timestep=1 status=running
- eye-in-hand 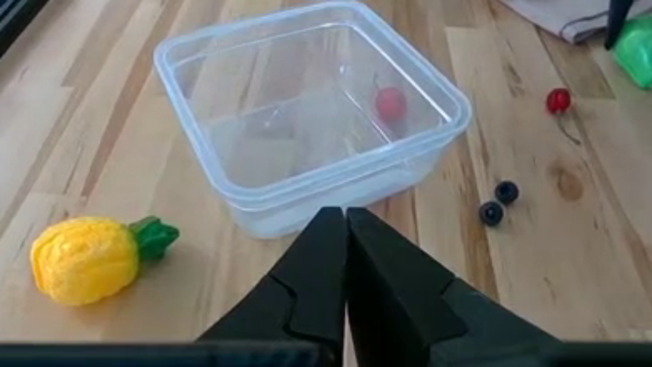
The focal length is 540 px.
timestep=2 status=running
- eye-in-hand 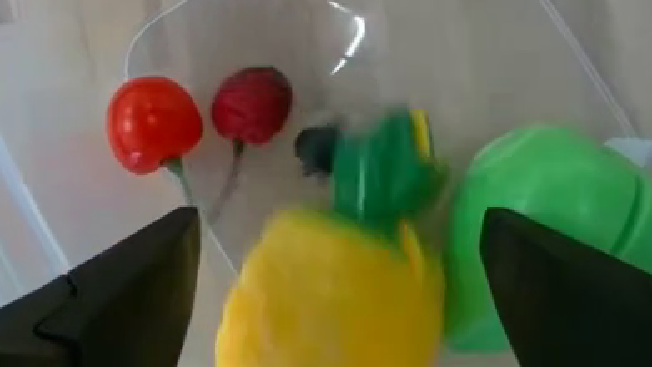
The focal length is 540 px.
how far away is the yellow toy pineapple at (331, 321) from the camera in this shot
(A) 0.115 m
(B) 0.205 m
(A) 0.115 m
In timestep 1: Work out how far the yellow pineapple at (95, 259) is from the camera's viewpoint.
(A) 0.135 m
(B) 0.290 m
(B) 0.290 m
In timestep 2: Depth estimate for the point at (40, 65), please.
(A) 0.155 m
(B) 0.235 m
(A) 0.155 m
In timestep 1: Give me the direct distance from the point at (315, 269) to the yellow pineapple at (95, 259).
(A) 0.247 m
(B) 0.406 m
(A) 0.247 m
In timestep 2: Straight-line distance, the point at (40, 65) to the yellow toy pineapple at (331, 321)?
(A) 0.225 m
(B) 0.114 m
(B) 0.114 m
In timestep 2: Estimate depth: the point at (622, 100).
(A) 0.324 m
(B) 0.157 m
(B) 0.157 m
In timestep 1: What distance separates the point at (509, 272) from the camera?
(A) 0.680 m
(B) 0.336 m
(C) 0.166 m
(B) 0.336 m
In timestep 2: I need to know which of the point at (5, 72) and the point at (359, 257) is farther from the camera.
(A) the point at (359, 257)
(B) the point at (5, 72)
(B) the point at (5, 72)
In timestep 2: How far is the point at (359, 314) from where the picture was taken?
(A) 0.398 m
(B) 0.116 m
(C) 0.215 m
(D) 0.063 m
(B) 0.116 m
